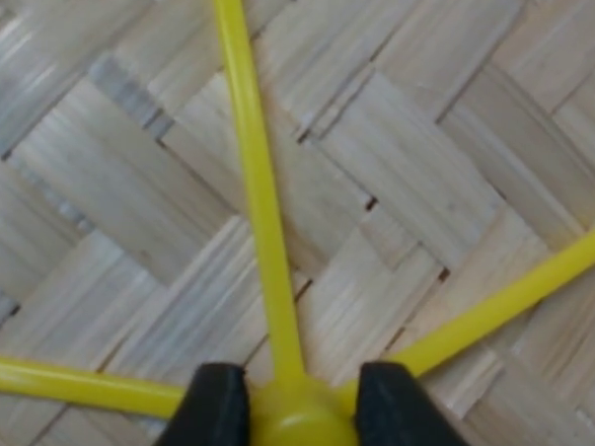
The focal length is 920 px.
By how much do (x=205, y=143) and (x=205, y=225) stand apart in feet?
0.037

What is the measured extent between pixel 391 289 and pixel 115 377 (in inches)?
1.53

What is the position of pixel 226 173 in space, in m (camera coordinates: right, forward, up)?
(-0.010, 0.125, 0.007)

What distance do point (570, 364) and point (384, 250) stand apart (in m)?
0.031

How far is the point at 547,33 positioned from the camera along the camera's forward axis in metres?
0.136

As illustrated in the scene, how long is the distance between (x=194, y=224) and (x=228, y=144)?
0.012 metres

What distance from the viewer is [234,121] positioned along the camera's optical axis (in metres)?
0.126

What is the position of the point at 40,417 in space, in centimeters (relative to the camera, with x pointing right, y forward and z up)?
(-3.3, 11.9, -2.5)

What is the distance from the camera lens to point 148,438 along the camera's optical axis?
0.393 ft

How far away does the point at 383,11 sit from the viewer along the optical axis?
132mm

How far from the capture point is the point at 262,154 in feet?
0.409

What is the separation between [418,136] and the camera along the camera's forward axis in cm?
13.0

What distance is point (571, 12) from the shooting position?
0.451ft

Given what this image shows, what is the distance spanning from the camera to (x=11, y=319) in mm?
119

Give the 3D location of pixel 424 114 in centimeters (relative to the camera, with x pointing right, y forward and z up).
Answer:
(1.8, 13.1, 1.6)

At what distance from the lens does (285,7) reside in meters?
0.131

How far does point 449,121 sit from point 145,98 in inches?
1.70
